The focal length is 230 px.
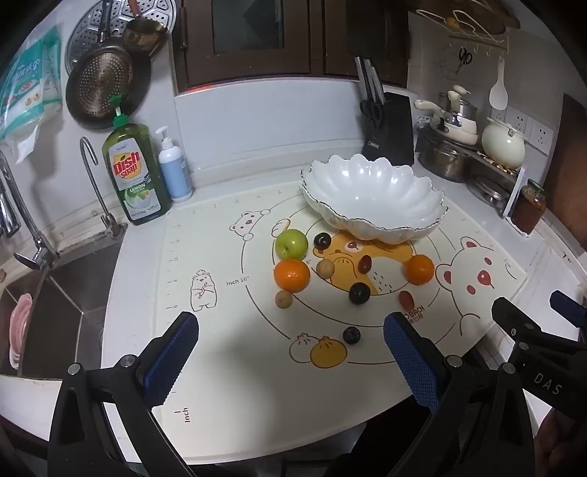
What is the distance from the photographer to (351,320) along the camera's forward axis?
0.268 metres

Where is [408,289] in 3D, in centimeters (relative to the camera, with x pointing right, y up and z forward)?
(17.3, -5.9, 29.6)

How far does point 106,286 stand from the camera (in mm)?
318

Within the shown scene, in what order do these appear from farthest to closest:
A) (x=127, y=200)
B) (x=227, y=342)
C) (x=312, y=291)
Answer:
(x=127, y=200) > (x=312, y=291) > (x=227, y=342)

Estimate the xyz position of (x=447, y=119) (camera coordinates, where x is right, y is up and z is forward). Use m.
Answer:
(0.479, 0.397, 0.481)

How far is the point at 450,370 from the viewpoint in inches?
2.23

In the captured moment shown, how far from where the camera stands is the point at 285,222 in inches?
16.38

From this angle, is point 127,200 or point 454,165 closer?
point 127,200

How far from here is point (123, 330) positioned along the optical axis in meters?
0.250

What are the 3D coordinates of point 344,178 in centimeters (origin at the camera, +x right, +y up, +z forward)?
(12.3, 16.2, 48.7)

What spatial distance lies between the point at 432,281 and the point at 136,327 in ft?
1.491

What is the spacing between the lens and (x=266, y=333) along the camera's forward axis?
0.851ft

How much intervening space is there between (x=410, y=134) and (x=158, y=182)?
0.683m

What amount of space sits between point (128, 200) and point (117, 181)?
0.052 meters

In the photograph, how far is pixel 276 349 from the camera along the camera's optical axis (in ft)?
0.802

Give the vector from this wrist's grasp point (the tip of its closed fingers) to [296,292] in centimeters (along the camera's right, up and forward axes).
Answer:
(0.7, -2.3, 16.7)

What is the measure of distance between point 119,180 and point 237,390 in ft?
1.454

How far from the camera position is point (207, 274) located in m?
0.330

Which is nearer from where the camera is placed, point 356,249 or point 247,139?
point 356,249

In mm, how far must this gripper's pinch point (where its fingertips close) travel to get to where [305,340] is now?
142

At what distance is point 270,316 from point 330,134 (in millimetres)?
546

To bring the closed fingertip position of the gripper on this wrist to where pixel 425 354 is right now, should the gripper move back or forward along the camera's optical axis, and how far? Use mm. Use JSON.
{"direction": "back", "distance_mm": 62}

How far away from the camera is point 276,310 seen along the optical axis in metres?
0.284

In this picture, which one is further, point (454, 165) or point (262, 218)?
point (454, 165)

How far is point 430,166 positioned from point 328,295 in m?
0.618

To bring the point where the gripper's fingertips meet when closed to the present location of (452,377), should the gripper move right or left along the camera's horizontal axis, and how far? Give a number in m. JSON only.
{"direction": "right", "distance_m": 0.055}

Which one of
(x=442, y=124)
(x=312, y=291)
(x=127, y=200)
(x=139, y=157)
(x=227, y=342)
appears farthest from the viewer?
(x=442, y=124)
